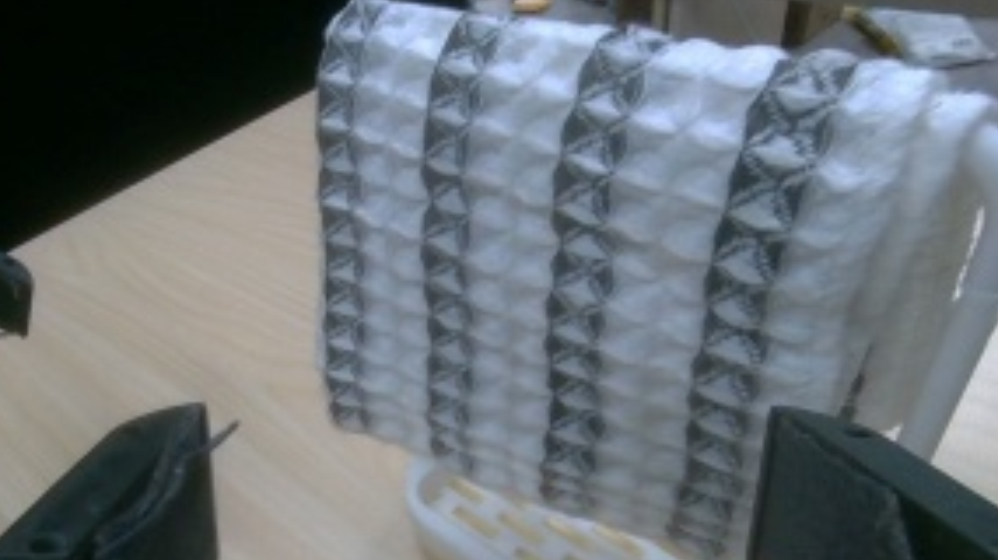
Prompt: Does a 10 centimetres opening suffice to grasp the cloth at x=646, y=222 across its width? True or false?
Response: false

